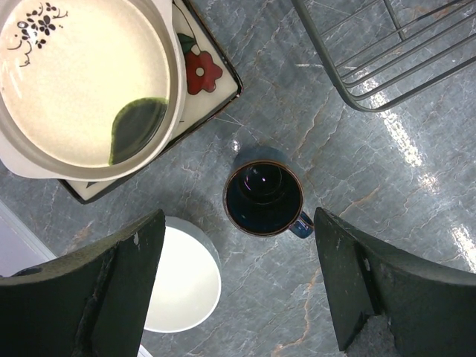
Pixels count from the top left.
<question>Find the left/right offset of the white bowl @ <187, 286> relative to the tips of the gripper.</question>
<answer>Left: 5.4 cm.</answer>
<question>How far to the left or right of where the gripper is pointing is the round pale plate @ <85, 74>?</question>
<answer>Left: 13.9 cm.</answer>
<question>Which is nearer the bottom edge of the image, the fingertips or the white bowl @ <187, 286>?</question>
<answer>The white bowl @ <187, 286>.</answer>
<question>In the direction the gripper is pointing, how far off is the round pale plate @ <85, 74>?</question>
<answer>15.7 cm.</answer>
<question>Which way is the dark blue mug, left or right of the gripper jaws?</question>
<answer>Right.</answer>
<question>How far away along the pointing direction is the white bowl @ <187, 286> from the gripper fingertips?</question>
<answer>2.5 cm.</answer>
